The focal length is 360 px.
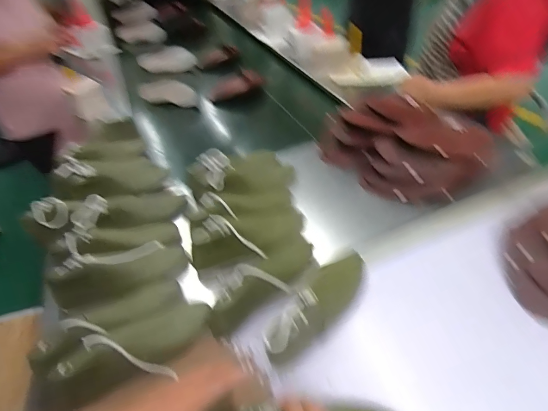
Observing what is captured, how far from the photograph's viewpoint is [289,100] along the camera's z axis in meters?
1.599

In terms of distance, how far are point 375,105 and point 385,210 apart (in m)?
0.318

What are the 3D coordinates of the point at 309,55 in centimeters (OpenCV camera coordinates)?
(14.3, -60.3, 143.9)

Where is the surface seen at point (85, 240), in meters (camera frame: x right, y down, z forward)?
(-0.378, 0.070, 0.704)

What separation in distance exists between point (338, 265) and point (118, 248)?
0.442m

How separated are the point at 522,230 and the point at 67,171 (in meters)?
1.011

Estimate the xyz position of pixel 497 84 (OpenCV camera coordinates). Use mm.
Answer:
(623, -337, 1010)

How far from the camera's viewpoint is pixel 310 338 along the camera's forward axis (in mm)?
596

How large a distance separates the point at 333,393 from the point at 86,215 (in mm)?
600

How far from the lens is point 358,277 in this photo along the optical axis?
639mm

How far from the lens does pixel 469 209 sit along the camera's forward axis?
75.7cm

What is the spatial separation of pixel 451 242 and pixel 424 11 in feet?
4.705

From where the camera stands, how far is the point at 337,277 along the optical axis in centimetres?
64.9

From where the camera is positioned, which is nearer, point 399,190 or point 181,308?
point 181,308

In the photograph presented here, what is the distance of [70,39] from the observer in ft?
4.376

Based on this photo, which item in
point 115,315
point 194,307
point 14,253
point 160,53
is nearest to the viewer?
point 115,315

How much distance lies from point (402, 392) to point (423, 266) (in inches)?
8.70

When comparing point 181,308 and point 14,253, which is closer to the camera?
point 181,308

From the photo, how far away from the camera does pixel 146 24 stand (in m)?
1.953

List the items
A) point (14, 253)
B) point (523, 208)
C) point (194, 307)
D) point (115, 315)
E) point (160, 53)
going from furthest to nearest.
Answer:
1. point (14, 253)
2. point (160, 53)
3. point (523, 208)
4. point (194, 307)
5. point (115, 315)

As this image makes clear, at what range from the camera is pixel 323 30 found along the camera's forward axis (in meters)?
1.519

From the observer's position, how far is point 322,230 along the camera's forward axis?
34.30 inches
